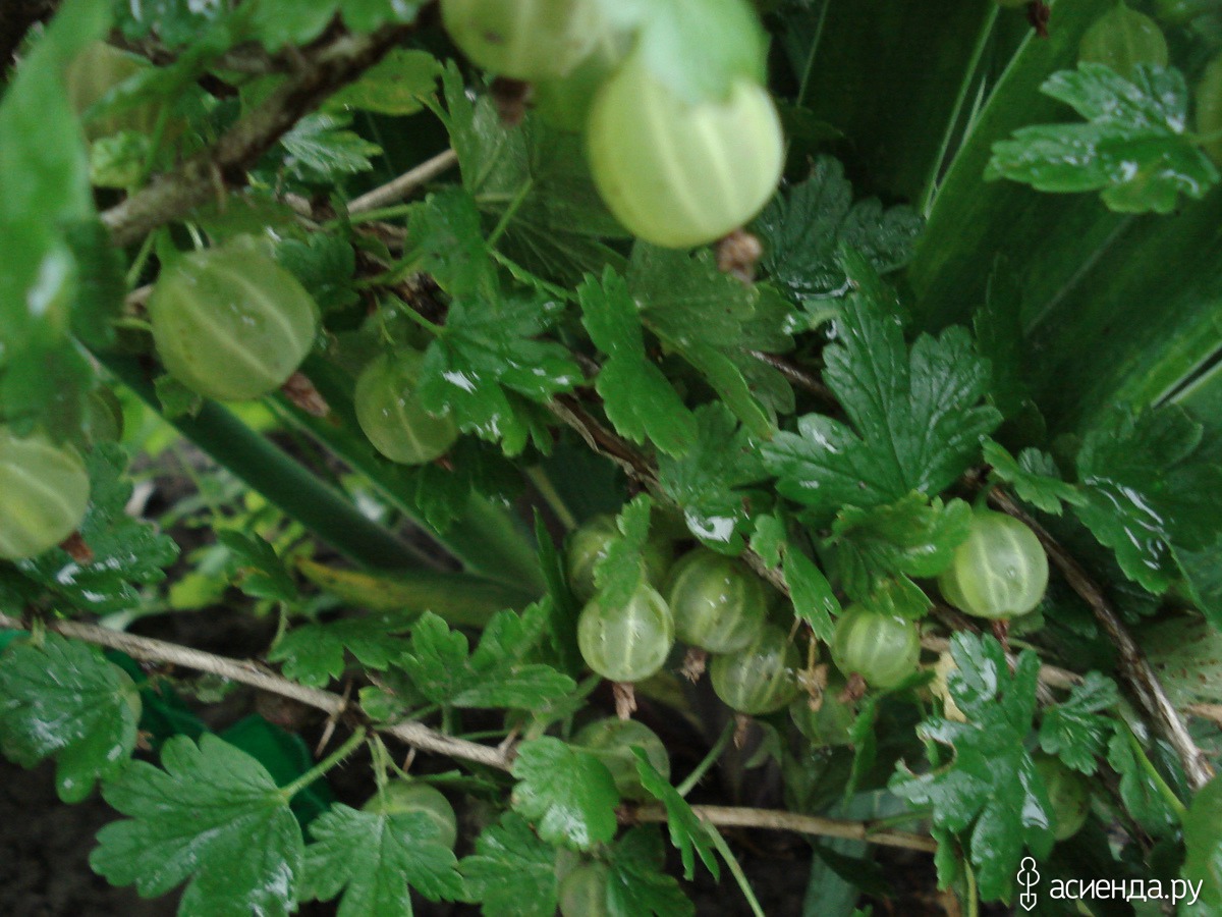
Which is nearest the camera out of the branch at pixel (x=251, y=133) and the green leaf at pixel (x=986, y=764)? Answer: The branch
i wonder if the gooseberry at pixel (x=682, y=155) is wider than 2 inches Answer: No
